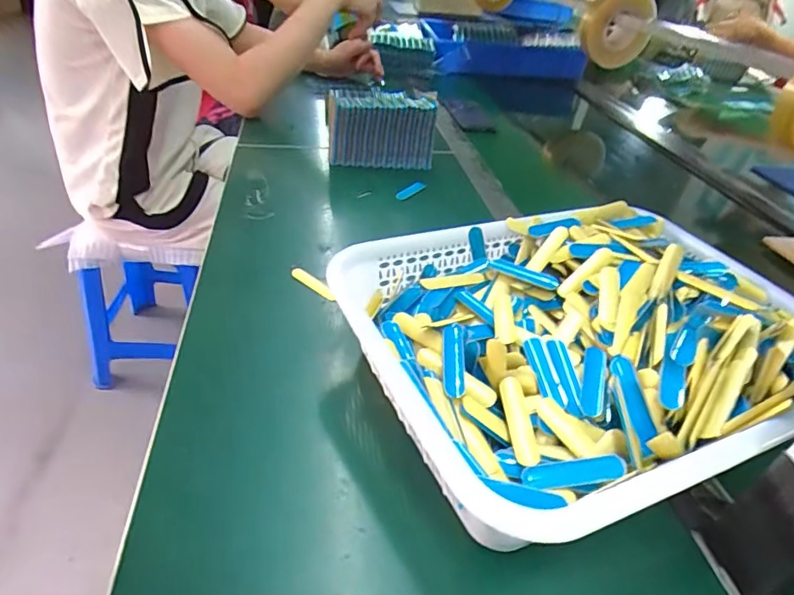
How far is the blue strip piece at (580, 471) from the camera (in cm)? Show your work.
Edges: (521, 480), (627, 466)
Physical span ≈ 6.5 cm
Apparent span = sqrt((627 - 521)^2 + (480 - 466)^2) = 107 px
Focal length ≈ 500 px
Distance from the camera = focal length * physical span / apparent span = 500 * 6.5 / 107 = 30.4 cm
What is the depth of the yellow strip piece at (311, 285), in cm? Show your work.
Edges: (291, 269), (335, 298)
Physical span ≈ 5.2 cm
Apparent span = sqrt((335 - 291)^2 + (298 - 269)^2) = 53 px
Distance from the camera = focal length * physical span / apparent span = 500 * 5.2 / 53 = 49.1 cm
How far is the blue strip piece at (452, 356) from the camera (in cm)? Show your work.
Edges: (452, 323), (454, 398)
Physical span ≈ 5.3 cm
Apparent span = sqrt((454 - 452)^2 + (398 - 323)^2) = 75 px
Distance from the camera = focal length * physical span / apparent span = 500 * 5.3 / 75 = 35.3 cm
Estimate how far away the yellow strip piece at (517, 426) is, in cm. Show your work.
Edges: (507, 376), (530, 466)
Physical span ≈ 6.2 cm
Apparent span = sqrt((530 - 507)^2 + (466 - 376)^2) = 93 px
Distance from the camera = focal length * physical span / apparent span = 500 * 6.2 / 93 = 33.3 cm
